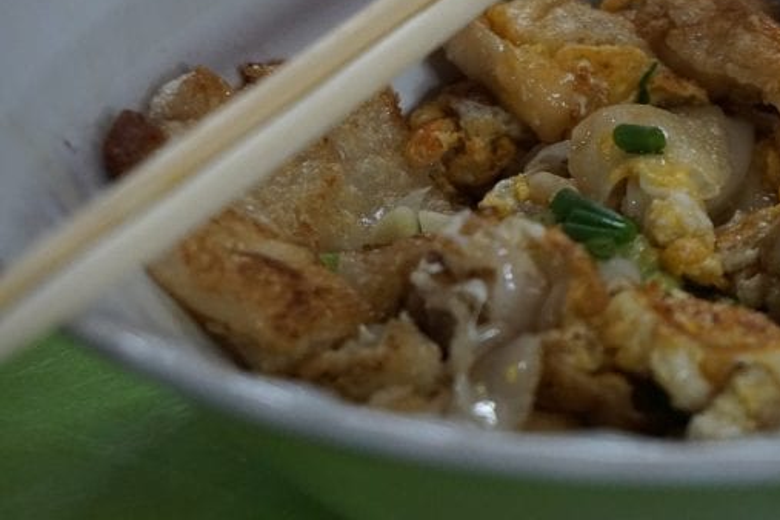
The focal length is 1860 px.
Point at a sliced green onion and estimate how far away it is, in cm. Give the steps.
Position in the image: (591, 223)
Edge pixels: (551, 200), (628, 242)
Span in pixels = √((628 − 551)² + (242 − 200)²) = 88 px
True span ≈ 1.4 cm
Distance = focal length × true span ÷ span in pixels = 1860 × 1.4 ÷ 88 = 29.6 cm
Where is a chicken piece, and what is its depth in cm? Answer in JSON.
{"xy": [765, 66], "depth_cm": 33.6}
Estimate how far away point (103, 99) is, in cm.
30.7
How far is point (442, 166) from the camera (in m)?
0.342
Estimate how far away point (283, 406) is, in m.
0.227
